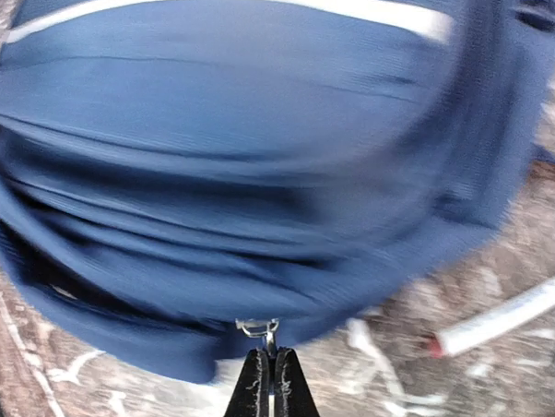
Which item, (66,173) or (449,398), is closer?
(66,173)

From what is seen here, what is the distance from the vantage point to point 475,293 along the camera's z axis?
0.444 ft

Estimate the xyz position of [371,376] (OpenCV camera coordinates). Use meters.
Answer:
(0.048, 0.085, 0.139)

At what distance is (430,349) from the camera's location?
13.5cm

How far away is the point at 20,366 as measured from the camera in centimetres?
17.9

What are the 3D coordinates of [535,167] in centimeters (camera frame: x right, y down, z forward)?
(14.6, -2.3, 13.7)

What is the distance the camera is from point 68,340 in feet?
0.57

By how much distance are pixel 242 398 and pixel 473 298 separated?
128mm

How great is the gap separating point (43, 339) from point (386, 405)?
235mm

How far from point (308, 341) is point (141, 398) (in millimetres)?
112

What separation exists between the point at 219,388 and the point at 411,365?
0.10 metres

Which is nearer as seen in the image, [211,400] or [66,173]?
[66,173]

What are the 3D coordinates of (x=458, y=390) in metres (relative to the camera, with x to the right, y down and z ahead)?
(0.096, 0.096, 0.128)

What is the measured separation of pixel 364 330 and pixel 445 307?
0.04 meters

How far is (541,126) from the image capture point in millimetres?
128

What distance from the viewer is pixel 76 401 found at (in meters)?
0.17

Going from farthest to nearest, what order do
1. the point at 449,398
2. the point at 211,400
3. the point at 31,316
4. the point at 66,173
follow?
the point at 31,316, the point at 211,400, the point at 449,398, the point at 66,173

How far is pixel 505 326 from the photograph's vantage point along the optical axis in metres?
0.12

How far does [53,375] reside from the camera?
0.17 m

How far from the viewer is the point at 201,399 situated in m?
0.15

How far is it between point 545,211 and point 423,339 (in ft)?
0.33

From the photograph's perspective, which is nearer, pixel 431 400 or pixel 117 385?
pixel 431 400

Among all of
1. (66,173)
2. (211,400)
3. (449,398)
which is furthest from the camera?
(211,400)
